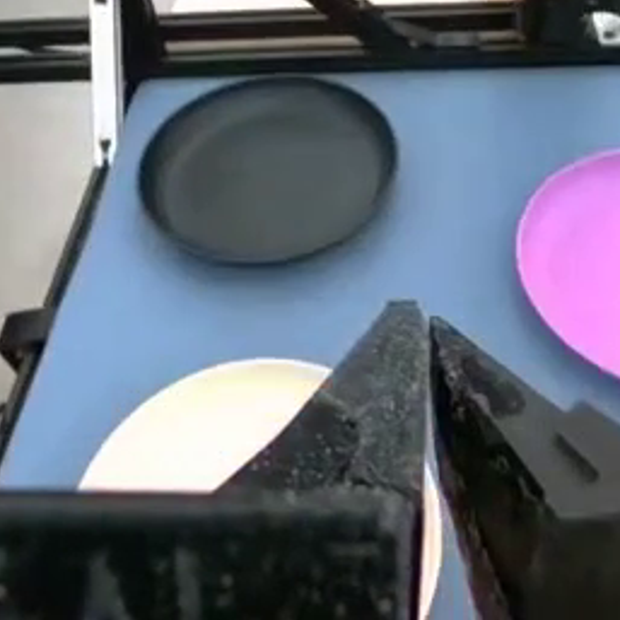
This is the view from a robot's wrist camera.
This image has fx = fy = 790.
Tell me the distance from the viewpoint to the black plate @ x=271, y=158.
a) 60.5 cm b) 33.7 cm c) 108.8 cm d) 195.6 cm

a) 60.5 cm

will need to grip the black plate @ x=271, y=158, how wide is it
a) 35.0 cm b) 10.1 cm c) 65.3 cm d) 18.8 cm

d) 18.8 cm

